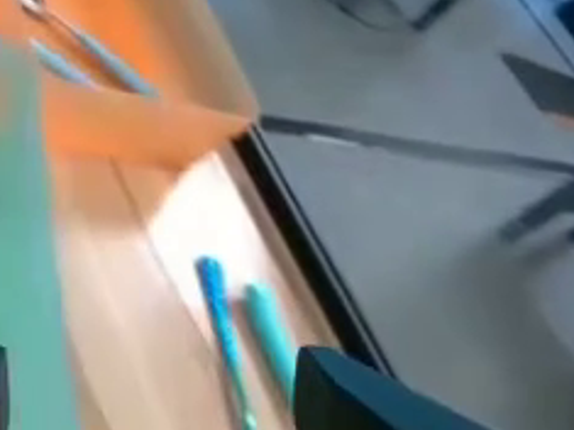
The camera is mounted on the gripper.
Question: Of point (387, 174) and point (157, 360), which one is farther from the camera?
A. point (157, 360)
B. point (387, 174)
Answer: B

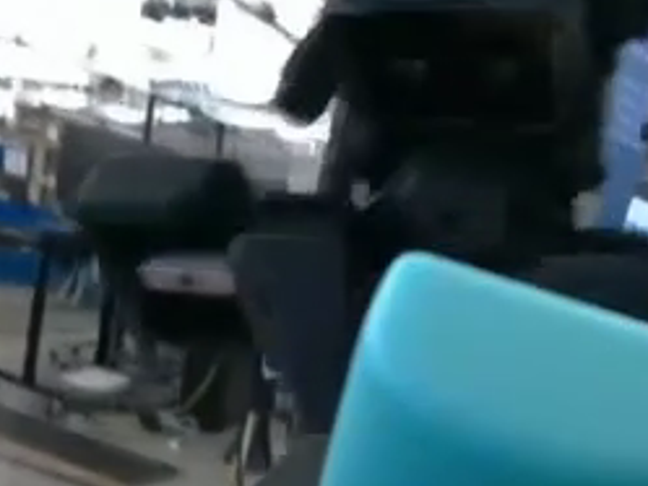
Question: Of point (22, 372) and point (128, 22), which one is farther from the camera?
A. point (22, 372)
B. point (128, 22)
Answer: B

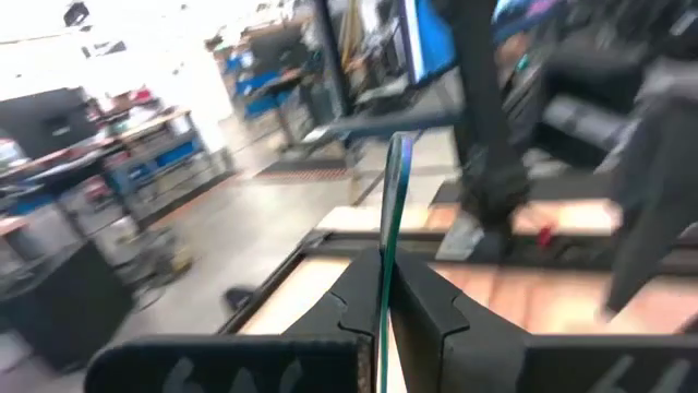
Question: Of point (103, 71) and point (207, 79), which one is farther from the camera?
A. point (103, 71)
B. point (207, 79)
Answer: B

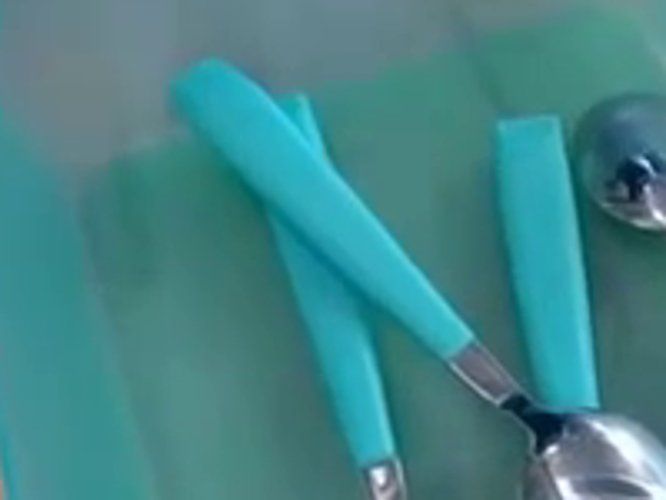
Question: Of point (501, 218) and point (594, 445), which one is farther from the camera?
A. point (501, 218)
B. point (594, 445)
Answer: A

